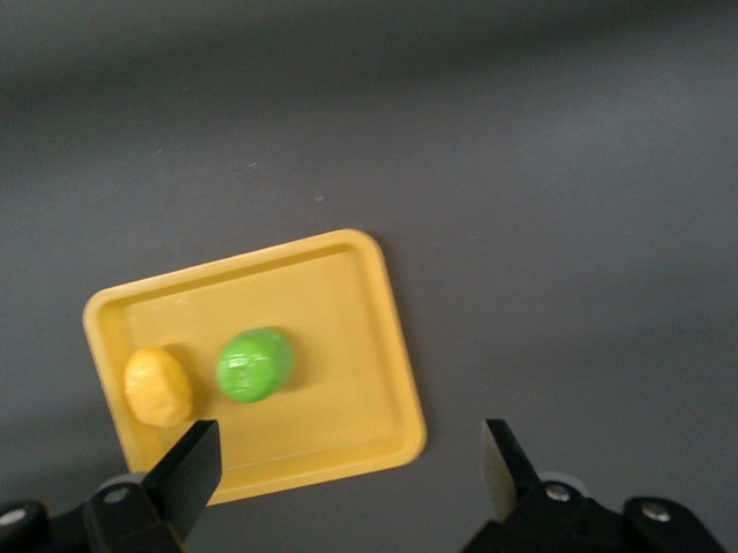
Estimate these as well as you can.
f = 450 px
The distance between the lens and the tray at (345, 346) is 49.7 centimetres.
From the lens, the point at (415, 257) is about 48.6 centimetres away.
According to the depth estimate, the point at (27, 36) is 47.6 centimetres from the camera.
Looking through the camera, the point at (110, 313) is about 49.4 centimetres away.
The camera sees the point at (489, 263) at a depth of 48.4 centimetres.
